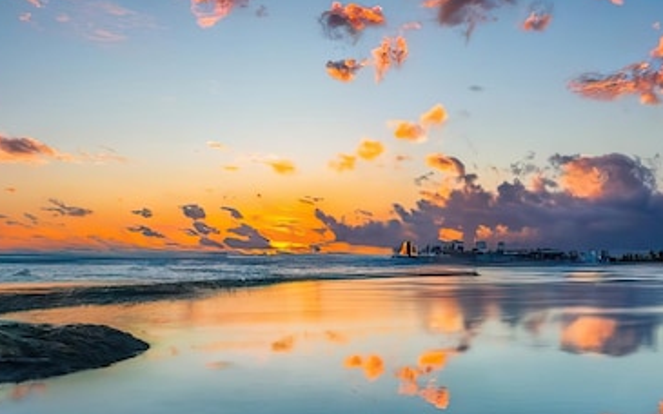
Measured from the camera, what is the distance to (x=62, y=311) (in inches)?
876

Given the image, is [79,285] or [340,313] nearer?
[340,313]

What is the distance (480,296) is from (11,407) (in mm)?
27957

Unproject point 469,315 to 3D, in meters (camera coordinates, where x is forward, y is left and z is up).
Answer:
(22.82, -5.00, -3.97)

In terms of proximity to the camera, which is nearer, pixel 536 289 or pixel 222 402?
pixel 222 402

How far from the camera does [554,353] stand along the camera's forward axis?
44.7ft

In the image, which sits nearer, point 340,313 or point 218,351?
point 218,351

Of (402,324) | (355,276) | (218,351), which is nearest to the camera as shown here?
(218,351)

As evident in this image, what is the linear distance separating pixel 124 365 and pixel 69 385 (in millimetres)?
1824

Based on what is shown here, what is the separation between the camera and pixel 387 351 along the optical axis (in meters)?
13.9

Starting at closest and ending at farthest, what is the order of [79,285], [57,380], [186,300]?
[57,380]
[186,300]
[79,285]

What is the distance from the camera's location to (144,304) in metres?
26.3

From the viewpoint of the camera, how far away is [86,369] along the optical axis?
11692mm

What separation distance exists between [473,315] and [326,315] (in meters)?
5.34

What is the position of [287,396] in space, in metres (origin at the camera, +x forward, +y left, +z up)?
(9.32, 0.66, -2.88)

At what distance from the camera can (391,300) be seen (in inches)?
1203

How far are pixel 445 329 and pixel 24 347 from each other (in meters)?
11.1

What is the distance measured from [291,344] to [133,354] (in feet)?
12.2

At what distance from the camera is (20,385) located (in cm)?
1025

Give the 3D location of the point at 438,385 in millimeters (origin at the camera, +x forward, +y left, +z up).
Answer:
(10068, -1728, -2908)

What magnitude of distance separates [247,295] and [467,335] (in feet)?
63.3

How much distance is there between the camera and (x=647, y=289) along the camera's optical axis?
4240cm

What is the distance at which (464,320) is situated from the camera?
20785 mm
